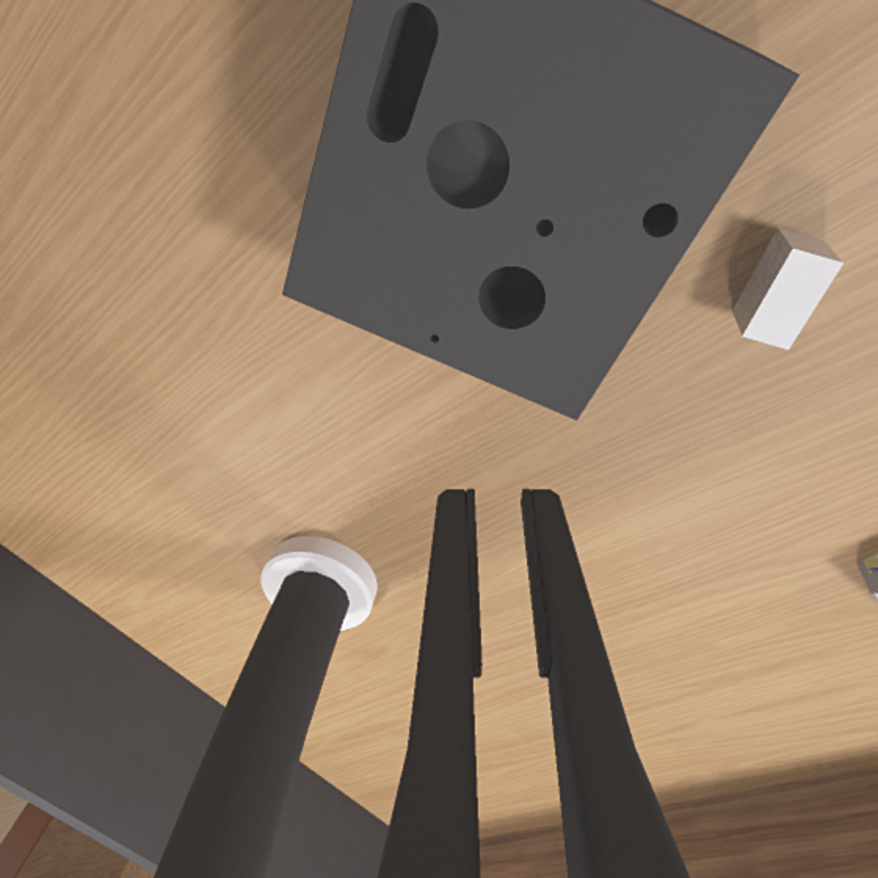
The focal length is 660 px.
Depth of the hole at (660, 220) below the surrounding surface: 1.7 cm
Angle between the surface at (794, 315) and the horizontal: 0 degrees
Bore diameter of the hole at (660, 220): 1.4 cm
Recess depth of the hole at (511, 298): 2.5 cm
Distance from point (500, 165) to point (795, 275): 14.6 cm
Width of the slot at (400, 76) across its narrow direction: 1.8 cm
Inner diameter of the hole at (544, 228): 0.7 cm
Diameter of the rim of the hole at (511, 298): 3.0 cm
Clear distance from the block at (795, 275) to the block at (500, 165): 5.2 cm
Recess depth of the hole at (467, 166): 1.1 cm
